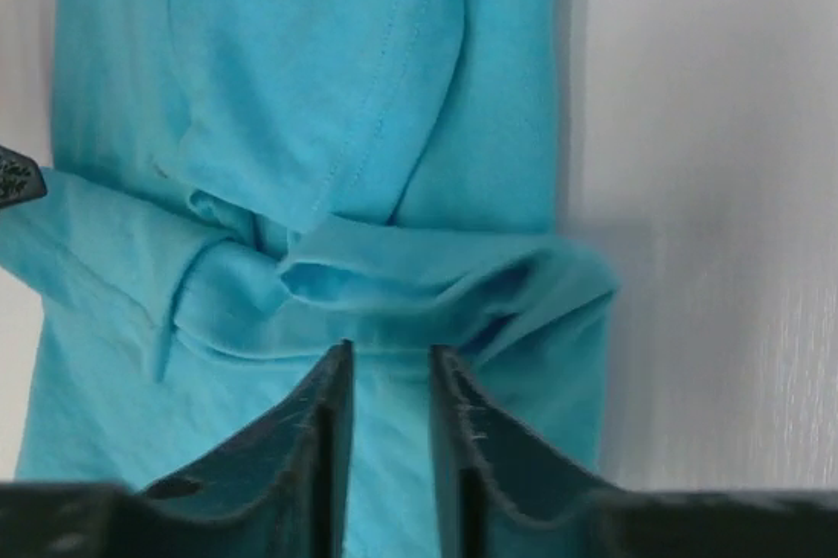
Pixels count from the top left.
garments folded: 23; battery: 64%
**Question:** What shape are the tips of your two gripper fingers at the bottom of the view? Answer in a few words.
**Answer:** Tapered, narrowing upward

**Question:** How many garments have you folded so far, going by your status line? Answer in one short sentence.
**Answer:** I have folded 23 garments so far.

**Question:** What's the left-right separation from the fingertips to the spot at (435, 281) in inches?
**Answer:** right by 0.4

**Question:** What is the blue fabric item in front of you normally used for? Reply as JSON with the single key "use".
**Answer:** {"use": "wearing as clothing"}

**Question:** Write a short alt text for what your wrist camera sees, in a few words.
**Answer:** Gripper above a rumpled blue garment

